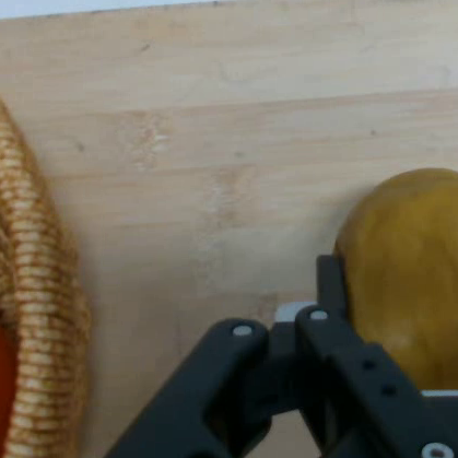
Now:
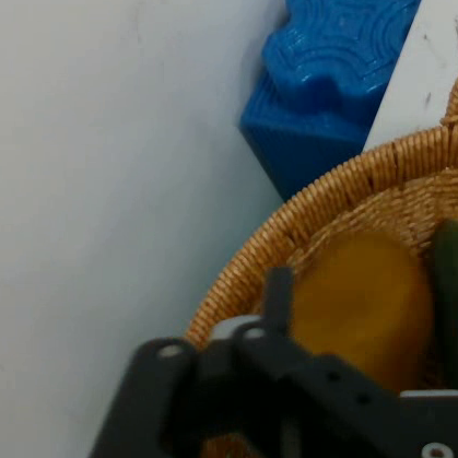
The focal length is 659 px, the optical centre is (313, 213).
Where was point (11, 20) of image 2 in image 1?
out of view
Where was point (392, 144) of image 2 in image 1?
out of view
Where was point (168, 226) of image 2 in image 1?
out of view
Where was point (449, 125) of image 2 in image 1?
out of view
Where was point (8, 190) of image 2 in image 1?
out of view
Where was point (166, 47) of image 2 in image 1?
out of view
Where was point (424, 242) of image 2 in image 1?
out of view
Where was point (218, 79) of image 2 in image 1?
out of view
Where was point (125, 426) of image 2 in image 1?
on the gripper
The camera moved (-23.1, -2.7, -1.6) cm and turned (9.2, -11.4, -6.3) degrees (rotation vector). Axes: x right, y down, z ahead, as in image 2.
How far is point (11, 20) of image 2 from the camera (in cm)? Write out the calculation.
Same point in image 1: out of view, so can't triangulate
Depth by eye ≈ 34.4 cm
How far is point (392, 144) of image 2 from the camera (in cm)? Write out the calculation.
Same point in image 1: out of view, so can't triangulate
Depth by eye ≈ 27.8 cm
